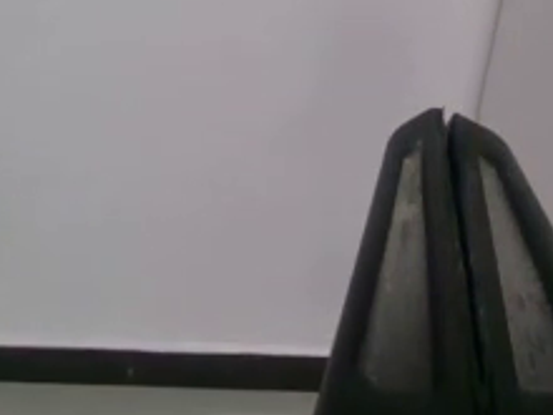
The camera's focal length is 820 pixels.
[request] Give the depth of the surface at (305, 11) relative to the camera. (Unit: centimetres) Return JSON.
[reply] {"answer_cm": 84.4}
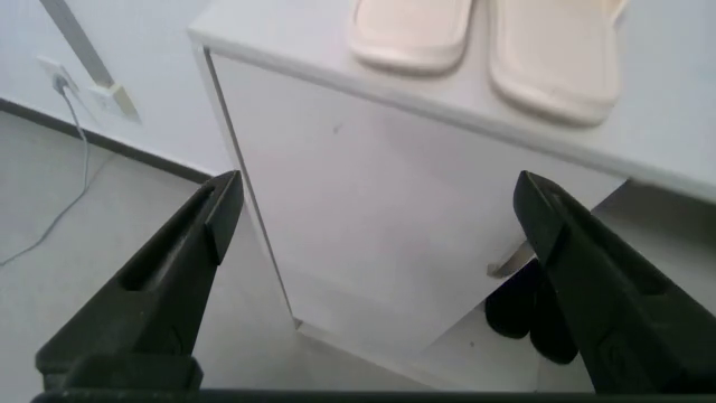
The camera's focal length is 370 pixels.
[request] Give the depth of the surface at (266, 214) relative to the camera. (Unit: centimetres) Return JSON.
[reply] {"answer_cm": 42.1}
